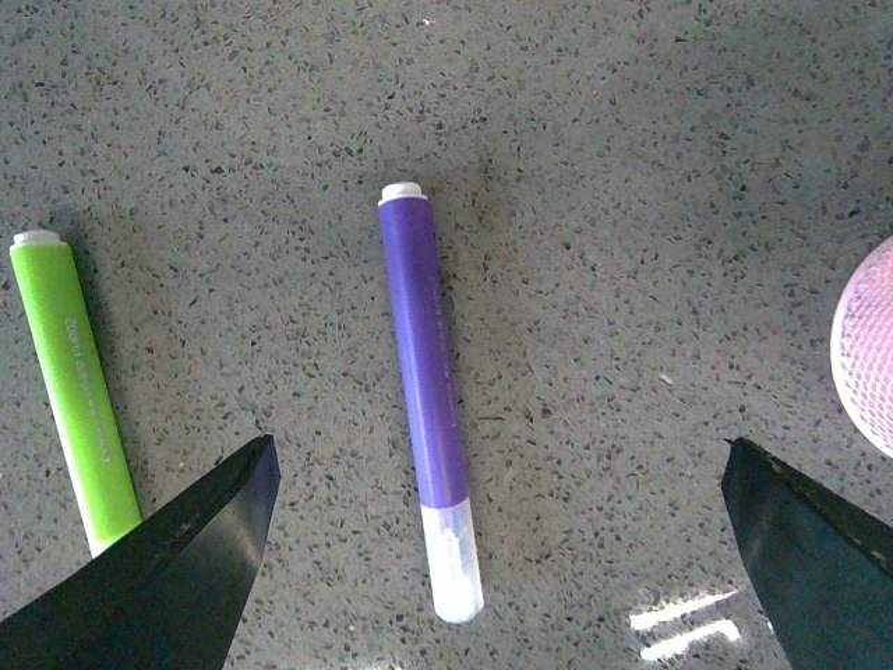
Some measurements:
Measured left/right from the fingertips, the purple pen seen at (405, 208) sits 0.021 m left.
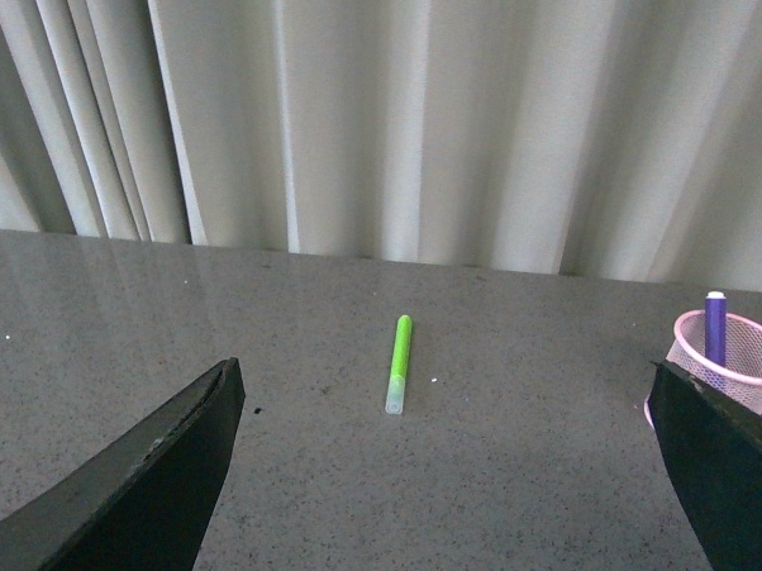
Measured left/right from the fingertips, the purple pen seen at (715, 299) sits 0.265 m right.
